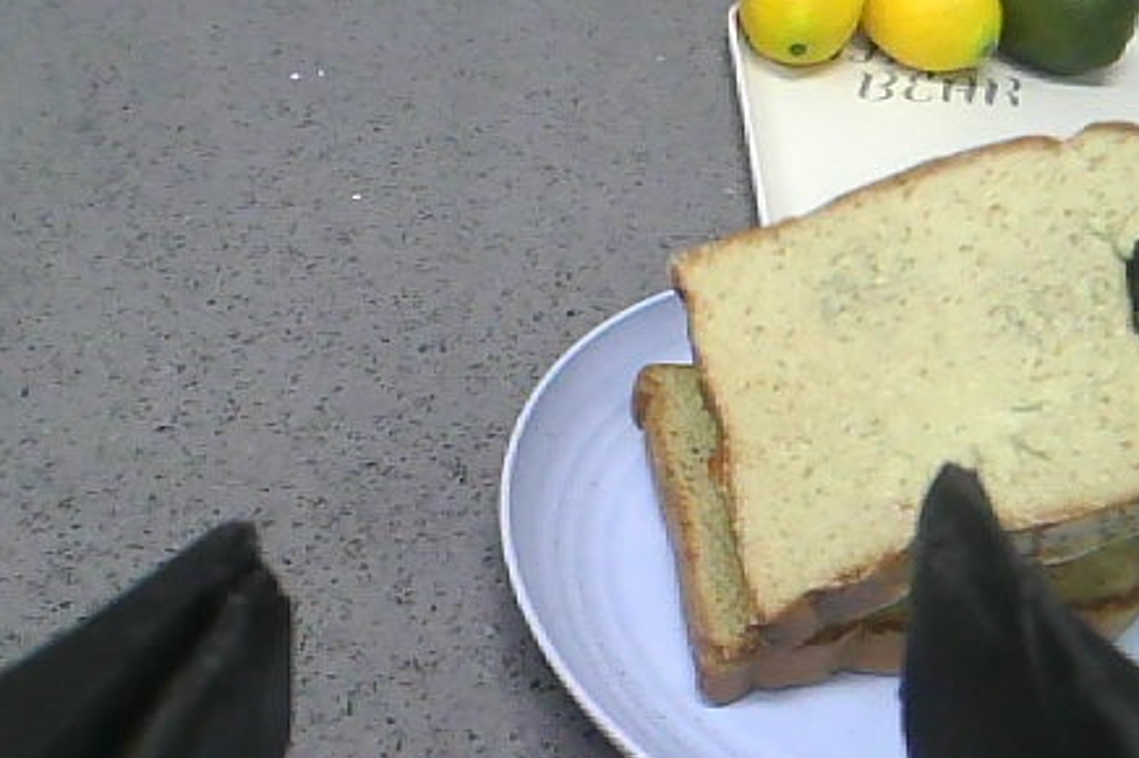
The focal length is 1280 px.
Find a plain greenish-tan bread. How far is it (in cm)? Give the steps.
Pixel: (913, 328)
Edges: (923, 164), (1047, 561)
Size in pixels = √((1047 - 923)² + (561 - 164)²) = 416 px
Real size ≈ 11.3 cm
Distance = focal length · real size / size in pixels = 1280 · 11.3 / 416 = 34.8 cm
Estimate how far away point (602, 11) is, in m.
0.67
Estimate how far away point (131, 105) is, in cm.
55.7
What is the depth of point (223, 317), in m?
0.45
